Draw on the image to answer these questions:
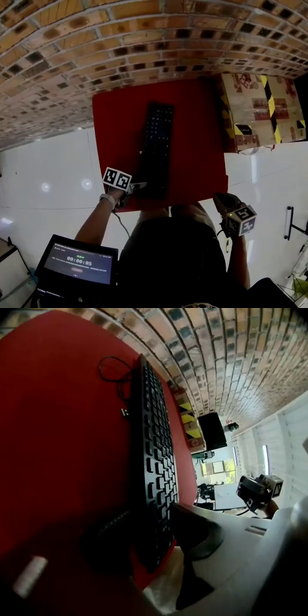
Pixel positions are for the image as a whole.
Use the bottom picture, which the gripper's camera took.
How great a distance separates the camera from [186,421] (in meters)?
0.46

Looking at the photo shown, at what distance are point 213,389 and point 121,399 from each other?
716mm

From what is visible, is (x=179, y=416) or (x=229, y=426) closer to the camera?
(x=179, y=416)

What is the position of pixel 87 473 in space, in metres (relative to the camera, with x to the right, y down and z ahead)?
(-0.055, 0.010, 0.065)

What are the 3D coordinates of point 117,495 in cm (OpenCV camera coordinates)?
(-3.6, 3.2, 8.3)

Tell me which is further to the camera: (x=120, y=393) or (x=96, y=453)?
(x=120, y=393)

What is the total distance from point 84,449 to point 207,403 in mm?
941

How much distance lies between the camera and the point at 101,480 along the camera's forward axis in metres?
0.07

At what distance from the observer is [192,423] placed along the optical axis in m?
0.44

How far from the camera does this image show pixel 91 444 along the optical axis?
0.234 feet

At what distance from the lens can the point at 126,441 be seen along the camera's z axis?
0.10 metres

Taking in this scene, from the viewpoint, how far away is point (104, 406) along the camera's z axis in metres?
0.09

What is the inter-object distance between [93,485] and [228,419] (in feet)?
5.98

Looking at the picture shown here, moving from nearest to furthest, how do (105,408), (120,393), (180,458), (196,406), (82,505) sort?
(82,505)
(105,408)
(120,393)
(180,458)
(196,406)

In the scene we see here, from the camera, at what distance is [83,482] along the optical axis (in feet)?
0.20

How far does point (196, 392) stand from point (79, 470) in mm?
748

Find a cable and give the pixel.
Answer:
(114,371)

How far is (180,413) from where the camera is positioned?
0.45 meters
